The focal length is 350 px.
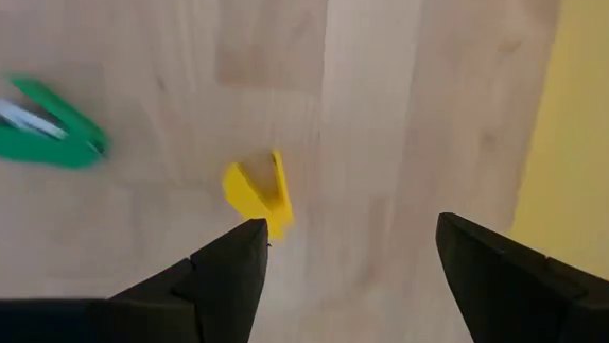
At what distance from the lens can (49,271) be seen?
0.16m

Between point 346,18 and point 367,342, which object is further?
point 367,342

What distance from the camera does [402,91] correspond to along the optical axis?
17.1 cm

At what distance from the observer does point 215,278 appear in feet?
0.22

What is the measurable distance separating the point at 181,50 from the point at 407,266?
16.2 centimetres

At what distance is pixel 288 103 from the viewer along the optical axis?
0.16 meters

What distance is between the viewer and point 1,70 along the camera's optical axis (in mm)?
135

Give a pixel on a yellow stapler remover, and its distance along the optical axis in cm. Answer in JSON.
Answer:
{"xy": [259, 192], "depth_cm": 15.8}

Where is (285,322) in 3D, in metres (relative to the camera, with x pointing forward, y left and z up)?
(0.188, 0.010, -0.082)

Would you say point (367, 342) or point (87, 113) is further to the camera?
point (367, 342)

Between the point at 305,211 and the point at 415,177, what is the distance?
63mm

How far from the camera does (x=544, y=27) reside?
0.18m

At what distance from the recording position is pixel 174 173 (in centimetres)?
15.8

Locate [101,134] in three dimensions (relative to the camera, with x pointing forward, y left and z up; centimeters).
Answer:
(14.4, 8.4, 1.5)

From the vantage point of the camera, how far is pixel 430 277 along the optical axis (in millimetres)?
202

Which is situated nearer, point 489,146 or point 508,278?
point 508,278

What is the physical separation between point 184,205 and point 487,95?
0.17m

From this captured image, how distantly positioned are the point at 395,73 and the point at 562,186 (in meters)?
0.10
